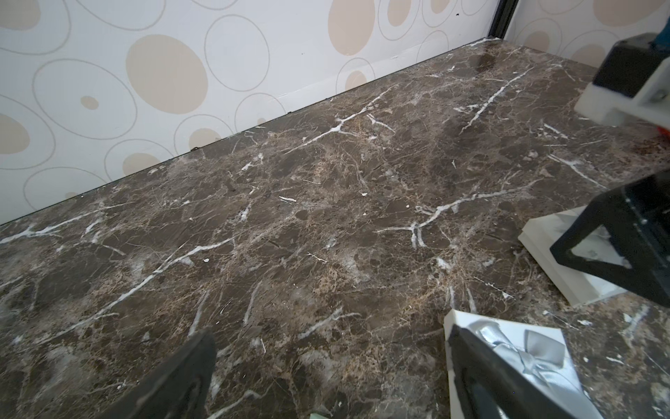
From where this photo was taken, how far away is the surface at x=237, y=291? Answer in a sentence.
The camera sees the surface at x=237, y=291 at a depth of 24.9 cm.

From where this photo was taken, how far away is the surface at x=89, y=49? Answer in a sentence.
The camera sees the surface at x=89, y=49 at a depth of 30.9 cm.

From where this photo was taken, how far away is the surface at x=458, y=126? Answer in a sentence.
The camera sees the surface at x=458, y=126 at a depth of 38.1 cm.

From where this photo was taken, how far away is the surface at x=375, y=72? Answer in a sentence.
The camera sees the surface at x=375, y=72 at a depth of 53.8 cm.

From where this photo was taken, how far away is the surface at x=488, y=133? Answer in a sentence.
The camera sees the surface at x=488, y=133 at a depth of 36.3 cm.

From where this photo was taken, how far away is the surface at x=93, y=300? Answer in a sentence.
The camera sees the surface at x=93, y=300 at a depth of 25.8 cm.

